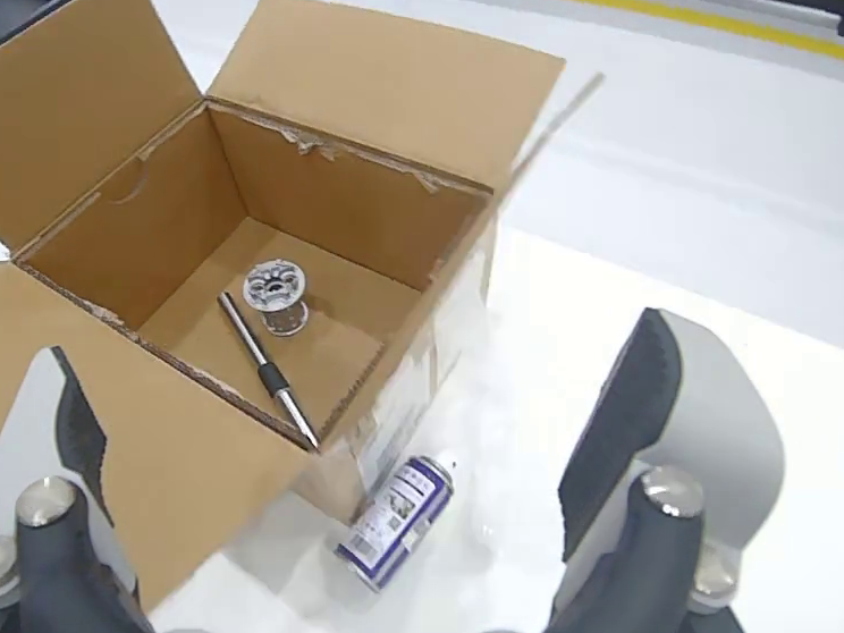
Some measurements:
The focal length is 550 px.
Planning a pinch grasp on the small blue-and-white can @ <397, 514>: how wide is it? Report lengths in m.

0.043 meters

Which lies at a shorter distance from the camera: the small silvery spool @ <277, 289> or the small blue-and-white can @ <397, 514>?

The small blue-and-white can

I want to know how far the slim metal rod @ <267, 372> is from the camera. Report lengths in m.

0.487 meters

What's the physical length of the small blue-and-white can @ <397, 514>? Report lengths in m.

0.095 meters

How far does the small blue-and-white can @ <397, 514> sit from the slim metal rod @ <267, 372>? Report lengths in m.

0.170 meters

